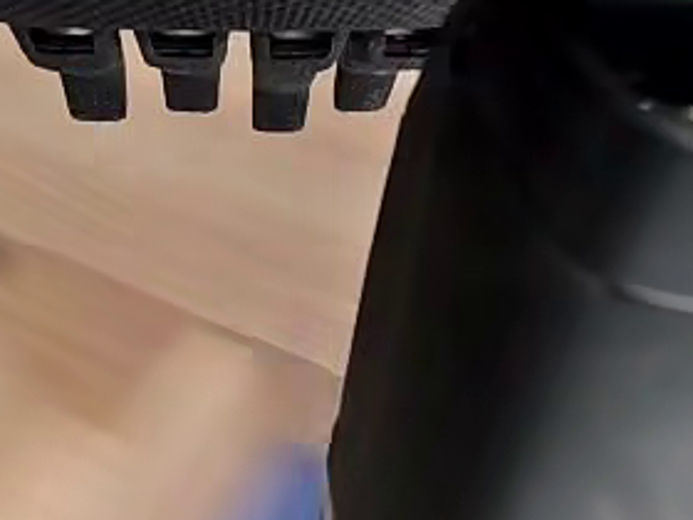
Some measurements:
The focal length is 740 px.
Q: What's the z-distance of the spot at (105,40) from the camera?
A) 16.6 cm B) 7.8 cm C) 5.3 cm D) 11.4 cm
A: D)
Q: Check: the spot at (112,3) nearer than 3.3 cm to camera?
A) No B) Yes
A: A)
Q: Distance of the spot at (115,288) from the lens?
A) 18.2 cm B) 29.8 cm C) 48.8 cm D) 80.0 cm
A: C)
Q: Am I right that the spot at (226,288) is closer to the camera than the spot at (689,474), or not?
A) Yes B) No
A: B)
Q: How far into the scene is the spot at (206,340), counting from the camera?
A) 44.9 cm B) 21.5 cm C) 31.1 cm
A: A)
